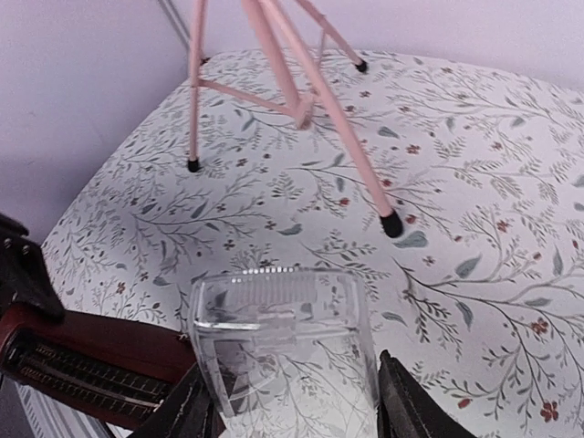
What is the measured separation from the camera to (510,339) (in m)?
0.204

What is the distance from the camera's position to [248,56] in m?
0.668

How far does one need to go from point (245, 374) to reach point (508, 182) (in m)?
0.335

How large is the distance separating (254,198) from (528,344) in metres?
0.341

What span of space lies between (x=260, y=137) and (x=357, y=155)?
0.761 ft

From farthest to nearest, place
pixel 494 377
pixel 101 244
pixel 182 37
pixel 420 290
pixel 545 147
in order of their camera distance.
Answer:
pixel 182 37 > pixel 101 244 > pixel 545 147 > pixel 420 290 > pixel 494 377

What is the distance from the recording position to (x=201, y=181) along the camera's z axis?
0.447 meters

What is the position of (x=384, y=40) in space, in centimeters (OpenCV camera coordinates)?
(16.7, -32.2, 48.9)

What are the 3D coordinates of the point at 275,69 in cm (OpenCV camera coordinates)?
(-2.0, -16.3, 31.9)

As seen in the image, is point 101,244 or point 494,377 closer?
point 494,377

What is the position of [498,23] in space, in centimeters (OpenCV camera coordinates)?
(31.1, -29.4, 33.6)

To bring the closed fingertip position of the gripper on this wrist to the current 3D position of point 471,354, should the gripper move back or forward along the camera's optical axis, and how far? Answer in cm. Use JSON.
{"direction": "forward", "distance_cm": 11.8}

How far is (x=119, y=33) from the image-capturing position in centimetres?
59.2

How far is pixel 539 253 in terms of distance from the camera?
0.759 ft

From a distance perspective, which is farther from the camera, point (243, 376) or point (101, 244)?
point (101, 244)

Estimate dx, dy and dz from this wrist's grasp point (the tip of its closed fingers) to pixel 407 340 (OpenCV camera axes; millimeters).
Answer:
(96, 53, 145)

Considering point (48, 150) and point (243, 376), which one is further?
point (48, 150)

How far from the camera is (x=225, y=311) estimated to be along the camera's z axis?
0.214 ft

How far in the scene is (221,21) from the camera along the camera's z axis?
2.119 feet

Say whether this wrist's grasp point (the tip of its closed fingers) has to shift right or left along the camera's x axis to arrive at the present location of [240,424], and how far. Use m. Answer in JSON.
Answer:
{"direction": "left", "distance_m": 0.017}

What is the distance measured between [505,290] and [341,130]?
0.205 metres

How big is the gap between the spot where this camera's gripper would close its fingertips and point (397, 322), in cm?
18.4

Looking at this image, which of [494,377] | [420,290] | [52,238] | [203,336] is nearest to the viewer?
[203,336]

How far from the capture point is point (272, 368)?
70 mm

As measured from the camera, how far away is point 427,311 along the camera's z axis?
0.246 meters

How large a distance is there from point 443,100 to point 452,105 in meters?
0.015

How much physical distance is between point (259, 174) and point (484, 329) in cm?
32.2
